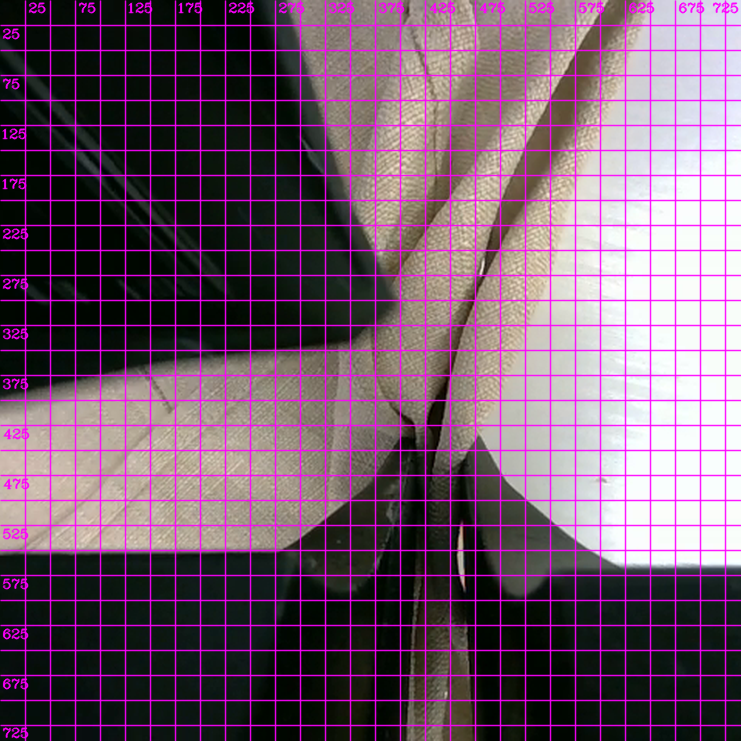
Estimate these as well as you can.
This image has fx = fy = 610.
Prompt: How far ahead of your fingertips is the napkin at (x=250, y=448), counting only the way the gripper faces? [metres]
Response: 0.009 metres

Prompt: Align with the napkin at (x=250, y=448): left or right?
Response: left

